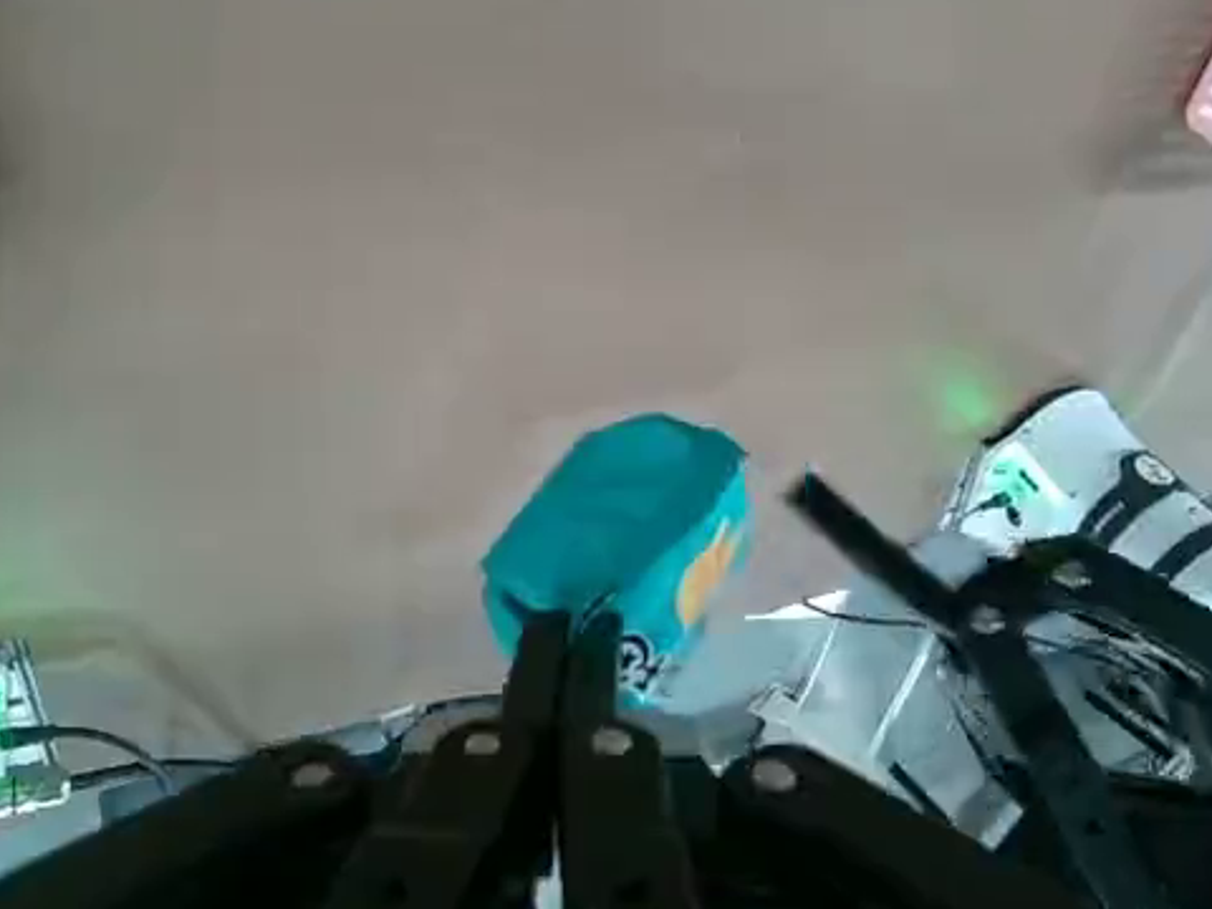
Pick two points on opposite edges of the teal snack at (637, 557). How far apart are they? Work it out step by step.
Physical size ≈ 3.6 cm
Opposite edges: (536, 492), (708, 603)
Apparent size = sqrt((708 - 536)^2 + (603 - 492)^2) = 205 px
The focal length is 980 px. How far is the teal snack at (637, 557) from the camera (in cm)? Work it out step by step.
Distance = focal length * physical size / apparent size = 980 * 3.6 / 205 = 17.2 cm
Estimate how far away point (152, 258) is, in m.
0.52
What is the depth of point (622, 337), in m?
0.69
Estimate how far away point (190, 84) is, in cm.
47.5
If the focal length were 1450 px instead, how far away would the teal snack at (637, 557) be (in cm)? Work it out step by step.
Distance = focal length * physical size / apparent size = 1450 * 3.6 / 205 = 25.5 cm
